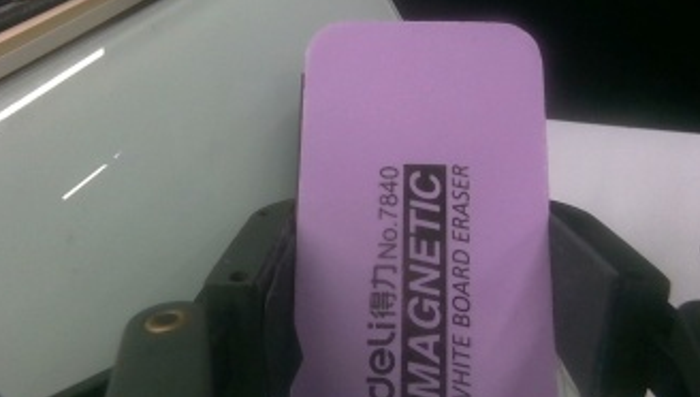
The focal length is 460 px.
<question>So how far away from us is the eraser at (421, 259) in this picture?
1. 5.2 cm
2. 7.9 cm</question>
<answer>2.</answer>
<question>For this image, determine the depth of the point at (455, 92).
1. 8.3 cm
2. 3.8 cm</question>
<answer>1.</answer>
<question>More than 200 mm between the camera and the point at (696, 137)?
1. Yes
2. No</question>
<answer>1.</answer>
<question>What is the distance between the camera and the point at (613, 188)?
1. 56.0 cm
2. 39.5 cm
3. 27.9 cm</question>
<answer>2.</answer>
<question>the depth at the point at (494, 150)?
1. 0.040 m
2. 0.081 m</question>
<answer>2.</answer>
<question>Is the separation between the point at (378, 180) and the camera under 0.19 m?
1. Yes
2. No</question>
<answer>1.</answer>
